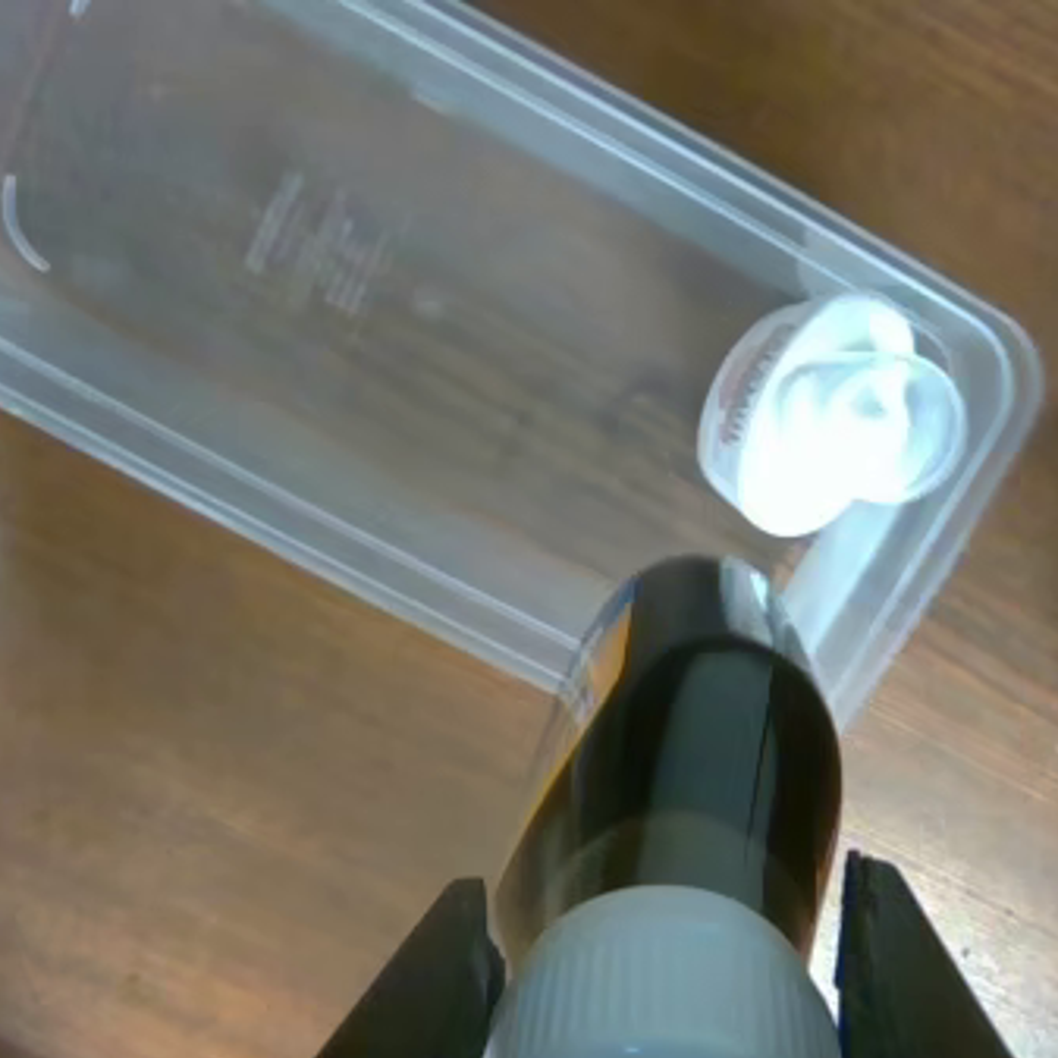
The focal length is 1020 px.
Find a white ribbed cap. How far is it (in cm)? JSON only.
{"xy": [663, 1025], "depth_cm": 7.1}
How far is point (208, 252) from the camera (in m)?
0.338
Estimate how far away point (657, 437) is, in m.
0.345
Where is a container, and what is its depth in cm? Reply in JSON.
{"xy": [287, 237], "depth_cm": 33.6}
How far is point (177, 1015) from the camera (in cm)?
39.5
